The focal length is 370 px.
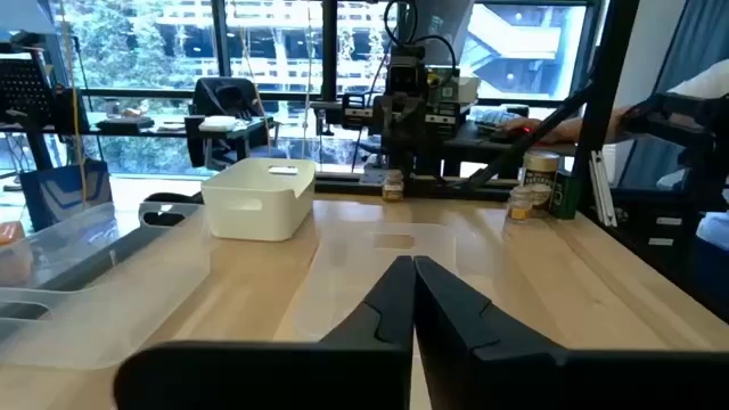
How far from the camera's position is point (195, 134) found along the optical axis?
2.00 meters

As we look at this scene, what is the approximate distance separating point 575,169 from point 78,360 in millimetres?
782

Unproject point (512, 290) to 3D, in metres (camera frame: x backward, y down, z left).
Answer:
(-0.431, 0.096, -0.169)

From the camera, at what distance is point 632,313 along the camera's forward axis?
39.3 cm

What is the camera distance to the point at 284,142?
313.7cm

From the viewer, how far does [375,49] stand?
9.151ft

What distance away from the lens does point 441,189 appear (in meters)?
0.74

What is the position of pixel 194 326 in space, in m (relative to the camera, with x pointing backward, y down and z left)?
(-0.361, 0.116, 0.171)

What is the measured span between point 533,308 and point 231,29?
3.29 metres

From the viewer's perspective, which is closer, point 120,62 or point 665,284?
point 665,284

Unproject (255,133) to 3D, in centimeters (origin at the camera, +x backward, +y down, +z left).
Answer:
(-242.5, -49.5, 73.7)

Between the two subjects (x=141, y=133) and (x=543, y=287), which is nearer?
(x=543, y=287)

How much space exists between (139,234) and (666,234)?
928 millimetres

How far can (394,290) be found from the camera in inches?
3.15

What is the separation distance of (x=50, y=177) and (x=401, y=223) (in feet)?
9.00

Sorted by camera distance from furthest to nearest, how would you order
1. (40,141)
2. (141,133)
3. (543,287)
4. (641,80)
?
1. (641,80)
2. (40,141)
3. (141,133)
4. (543,287)

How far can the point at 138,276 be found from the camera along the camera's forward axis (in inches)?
17.31

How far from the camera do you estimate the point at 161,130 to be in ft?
6.69

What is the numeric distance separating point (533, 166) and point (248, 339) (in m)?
0.54

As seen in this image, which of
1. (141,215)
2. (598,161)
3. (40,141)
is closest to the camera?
(141,215)

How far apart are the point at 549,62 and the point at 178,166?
10.802 feet

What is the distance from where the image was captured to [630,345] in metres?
0.35

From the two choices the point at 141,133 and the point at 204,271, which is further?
the point at 141,133
